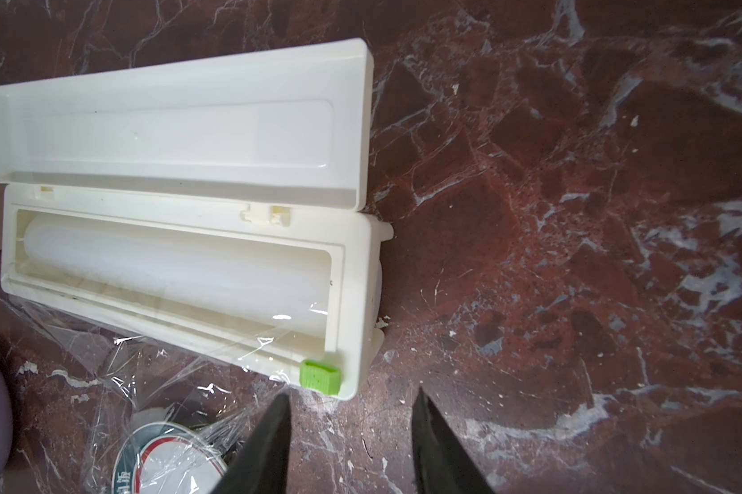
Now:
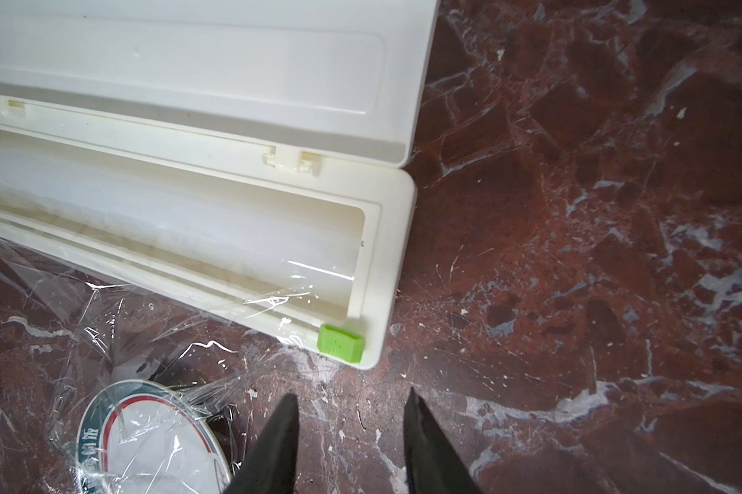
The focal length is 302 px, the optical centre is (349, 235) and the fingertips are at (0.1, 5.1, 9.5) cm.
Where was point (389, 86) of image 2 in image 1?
[339, 142]
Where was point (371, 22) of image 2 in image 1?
[317, 90]
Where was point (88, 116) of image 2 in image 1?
[102, 193]
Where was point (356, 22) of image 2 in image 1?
[305, 91]
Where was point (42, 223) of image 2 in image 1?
[70, 287]
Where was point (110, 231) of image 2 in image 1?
[125, 288]
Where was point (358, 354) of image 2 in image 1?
[335, 386]
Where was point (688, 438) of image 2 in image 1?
[698, 449]
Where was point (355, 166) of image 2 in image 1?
[317, 214]
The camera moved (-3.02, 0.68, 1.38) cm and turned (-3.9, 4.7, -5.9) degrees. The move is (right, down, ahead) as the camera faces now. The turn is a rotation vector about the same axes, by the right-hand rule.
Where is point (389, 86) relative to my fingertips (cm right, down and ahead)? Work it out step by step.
Same point in image 1: (339, 142)
Lens distortion: small
Corrected for the turn = (339, 142) rotated by (3.9, -4.7, 5.9) degrees = (325, 117)
Shift in x = 325 - 389 = -64 px
Pixels from centre = 325 - 349 = -24 px
Depth = (focal length * move right - pixels from centre * move ahead) / shift = (302 * (-3.02) - (-24) * 1.38) / (-64) = (-912.04 - (-33.12)) / (-64) = -878.92 / (-64) = 13.7 cm
Right of the camera ≈ 1.9 cm
Down from the camera ≈ -6.3 cm
Offset = (right, down, depth) - fingertips = (1.9, -6.3, 13.7) - (0.1, 5.1, 9.5) = (1.8, -11.4, 4.2) cm
Would closing now pinch that exact spot? no
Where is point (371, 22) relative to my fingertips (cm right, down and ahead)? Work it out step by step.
Same point in image 1: (317, 90)
Lens distortion: small
Corrected for the turn = (317, 90) rotated by (3.9, -4.7, 5.9) degrees = (307, 58)
Shift in x = 307 - 371 = -64 px
Pixels from centre = 307 - 349 = -42 px
Depth = (focal length * move right - pixels from centre * move ahead) / shift = (302 * (-3.02) - (-42) * 1.38) / (-64) = (-912.04 - (-57.96)) / (-64) = -854.08 / (-64) = 13.3 cm
Right of the camera ≈ 1.0 cm
Down from the camera ≈ -8.7 cm
Offset = (right, down, depth) - fingertips = (1.0, -8.7, 13.3) - (0.1, 5.1, 9.5) = (0.9, -13.8, 3.8) cm
Would closing now pinch that exact spot? no
